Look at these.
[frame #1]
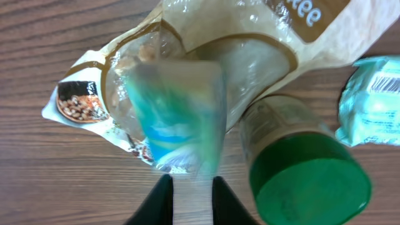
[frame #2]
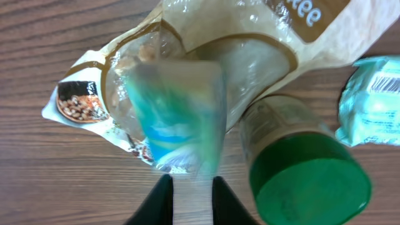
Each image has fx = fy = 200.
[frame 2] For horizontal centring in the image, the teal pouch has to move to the left.
